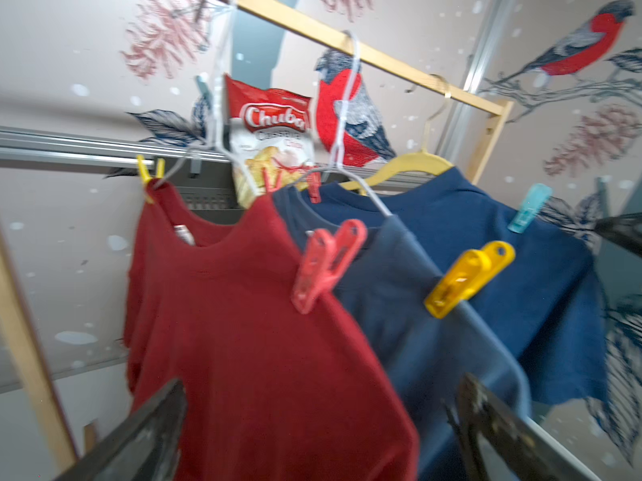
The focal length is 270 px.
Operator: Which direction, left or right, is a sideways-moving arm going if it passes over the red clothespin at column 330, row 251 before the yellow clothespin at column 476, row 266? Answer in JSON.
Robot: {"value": "right"}
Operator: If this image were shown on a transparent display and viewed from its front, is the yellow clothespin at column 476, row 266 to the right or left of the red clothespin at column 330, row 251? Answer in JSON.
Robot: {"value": "right"}
